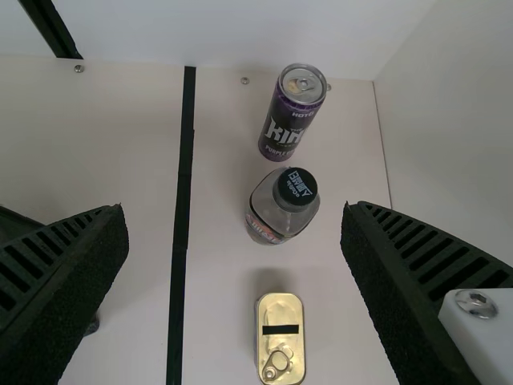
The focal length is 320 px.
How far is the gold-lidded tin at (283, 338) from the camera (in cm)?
36.7
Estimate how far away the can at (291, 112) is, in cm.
37.1
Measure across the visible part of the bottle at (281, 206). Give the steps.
True size ≈ 6.4 cm
Endpoints: (259, 183), (303, 228)
Size in pixels = sqrt((303 - 259)^2 + (228 - 183)^2) = 63 px
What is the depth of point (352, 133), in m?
0.510
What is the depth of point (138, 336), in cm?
37.9
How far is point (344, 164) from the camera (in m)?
0.490
